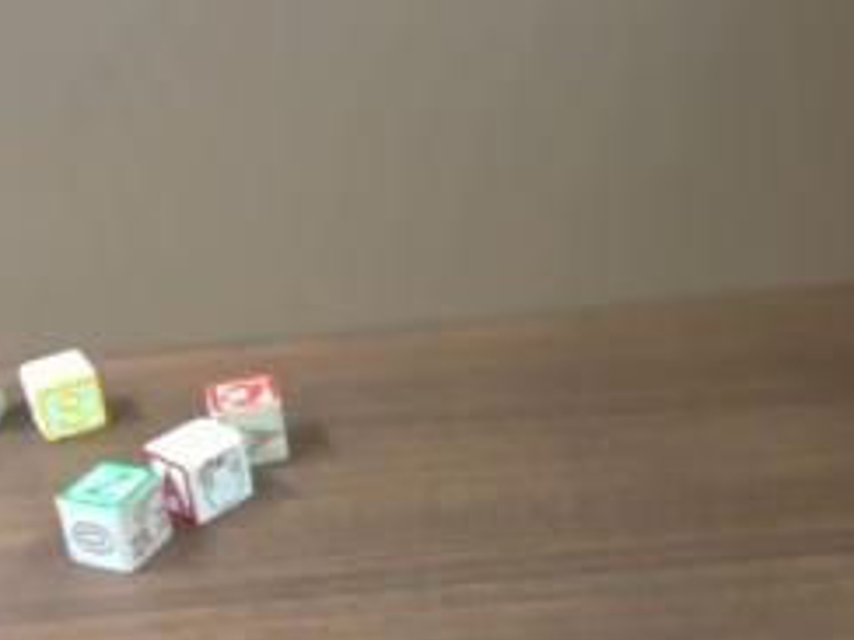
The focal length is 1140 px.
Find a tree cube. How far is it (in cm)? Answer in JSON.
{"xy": [197, 452], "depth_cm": 45.9}
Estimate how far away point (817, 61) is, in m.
0.592
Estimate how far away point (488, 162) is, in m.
0.597
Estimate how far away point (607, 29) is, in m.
0.574
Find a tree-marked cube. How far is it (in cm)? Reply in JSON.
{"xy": [113, 501], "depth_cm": 42.8}
